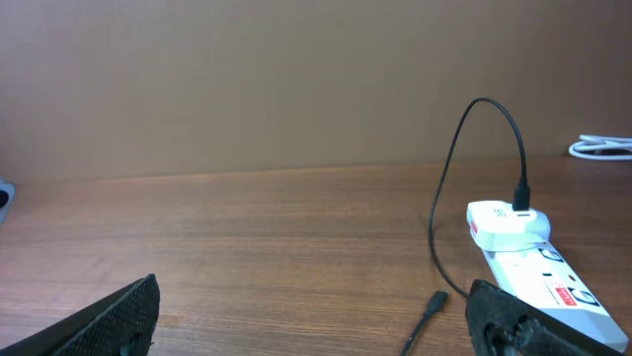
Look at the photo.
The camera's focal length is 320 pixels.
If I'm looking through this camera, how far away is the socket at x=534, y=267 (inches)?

11.7 inches

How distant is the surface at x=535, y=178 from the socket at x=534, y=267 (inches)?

9.8 inches

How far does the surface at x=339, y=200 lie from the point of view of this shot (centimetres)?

51.5 centimetres

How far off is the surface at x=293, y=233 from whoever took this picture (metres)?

0.446 metres

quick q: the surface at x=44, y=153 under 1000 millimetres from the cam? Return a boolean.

True

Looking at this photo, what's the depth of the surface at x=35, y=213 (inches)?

24.8 inches

